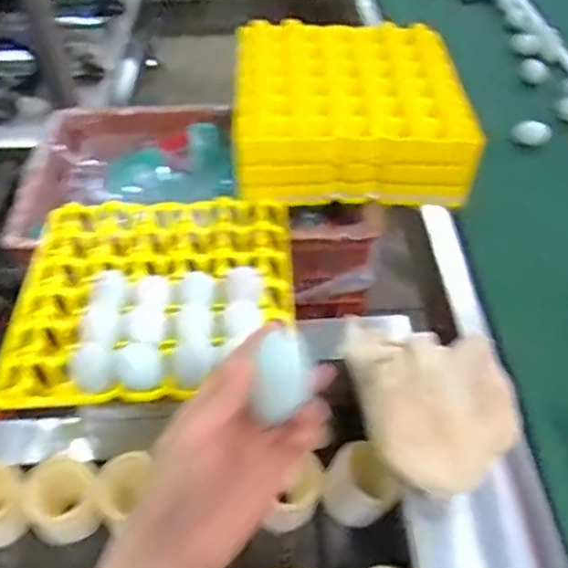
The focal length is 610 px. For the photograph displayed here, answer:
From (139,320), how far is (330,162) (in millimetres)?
300

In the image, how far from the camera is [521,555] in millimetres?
476

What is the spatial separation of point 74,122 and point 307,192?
396mm

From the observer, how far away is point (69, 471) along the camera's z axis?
55.3 centimetres

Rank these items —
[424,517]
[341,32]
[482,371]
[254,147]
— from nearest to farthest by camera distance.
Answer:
[424,517] → [482,371] → [254,147] → [341,32]

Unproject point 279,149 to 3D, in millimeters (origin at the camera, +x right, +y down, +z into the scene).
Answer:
(-5, -161, 734)

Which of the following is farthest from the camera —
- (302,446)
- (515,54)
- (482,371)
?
(515,54)

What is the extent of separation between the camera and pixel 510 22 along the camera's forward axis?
158.3 cm

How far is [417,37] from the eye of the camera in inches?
34.08

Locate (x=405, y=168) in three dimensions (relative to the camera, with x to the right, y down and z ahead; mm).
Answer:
(146, -138, 737)

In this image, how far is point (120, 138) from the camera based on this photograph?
3.074ft

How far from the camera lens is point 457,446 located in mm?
494

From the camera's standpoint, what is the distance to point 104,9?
5.721 ft

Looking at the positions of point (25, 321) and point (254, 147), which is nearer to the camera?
point (25, 321)

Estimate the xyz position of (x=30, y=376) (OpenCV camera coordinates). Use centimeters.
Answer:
(-25.0, 9.1, 60.4)

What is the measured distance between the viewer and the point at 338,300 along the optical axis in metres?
0.83

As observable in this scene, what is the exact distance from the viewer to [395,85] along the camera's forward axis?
80.0 centimetres

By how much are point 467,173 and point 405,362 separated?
1.078ft

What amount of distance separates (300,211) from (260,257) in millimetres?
128

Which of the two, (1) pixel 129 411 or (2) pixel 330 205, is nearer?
(1) pixel 129 411

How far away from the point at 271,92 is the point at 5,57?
43.92 inches

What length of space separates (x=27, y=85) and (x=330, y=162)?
1118 millimetres
